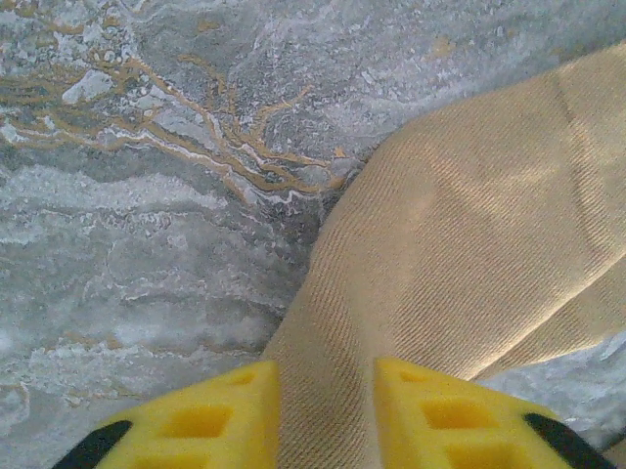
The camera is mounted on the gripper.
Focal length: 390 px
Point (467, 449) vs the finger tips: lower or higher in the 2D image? Lower.
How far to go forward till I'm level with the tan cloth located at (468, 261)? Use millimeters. Around 50mm.
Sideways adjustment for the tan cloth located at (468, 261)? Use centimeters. Right: 5.1cm.
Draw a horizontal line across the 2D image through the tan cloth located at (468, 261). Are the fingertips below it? Yes.
